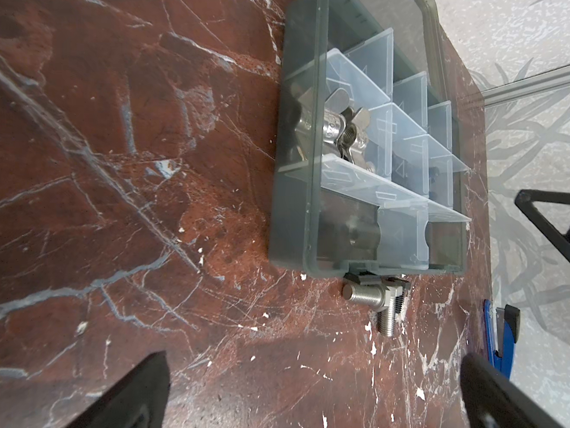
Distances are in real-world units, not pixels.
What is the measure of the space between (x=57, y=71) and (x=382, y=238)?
268mm

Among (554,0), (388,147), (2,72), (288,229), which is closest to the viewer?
(2,72)

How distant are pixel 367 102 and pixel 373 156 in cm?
4.1

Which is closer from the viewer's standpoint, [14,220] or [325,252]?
[14,220]

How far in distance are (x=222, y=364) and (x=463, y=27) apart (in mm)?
678

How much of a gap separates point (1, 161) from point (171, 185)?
0.065m

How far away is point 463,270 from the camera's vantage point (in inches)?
13.78

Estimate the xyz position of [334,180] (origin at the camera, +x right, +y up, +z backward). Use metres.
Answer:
(0.039, 0.024, -0.220)

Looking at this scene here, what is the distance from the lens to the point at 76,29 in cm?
14.4

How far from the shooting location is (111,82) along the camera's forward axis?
15.3cm

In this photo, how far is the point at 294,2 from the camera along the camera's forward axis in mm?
221

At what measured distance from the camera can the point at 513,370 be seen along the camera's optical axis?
0.616 m

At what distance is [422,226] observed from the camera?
0.867 feet

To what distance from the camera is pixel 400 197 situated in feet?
0.805

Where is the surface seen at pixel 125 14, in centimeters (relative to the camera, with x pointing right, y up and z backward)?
(-8.1, 9.6, -15.8)

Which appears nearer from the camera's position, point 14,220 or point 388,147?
point 14,220

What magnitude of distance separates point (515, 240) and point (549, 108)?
12.17 inches

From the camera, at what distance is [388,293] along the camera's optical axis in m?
0.269

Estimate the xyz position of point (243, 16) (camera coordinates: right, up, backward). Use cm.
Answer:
(-2.8, 13.0, -20.6)

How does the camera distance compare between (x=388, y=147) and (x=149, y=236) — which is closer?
(x=149, y=236)

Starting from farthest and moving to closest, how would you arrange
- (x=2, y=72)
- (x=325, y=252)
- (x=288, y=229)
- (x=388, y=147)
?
(x=325, y=252) → (x=388, y=147) → (x=288, y=229) → (x=2, y=72)

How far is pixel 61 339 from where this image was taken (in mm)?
137

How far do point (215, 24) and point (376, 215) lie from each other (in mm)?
216
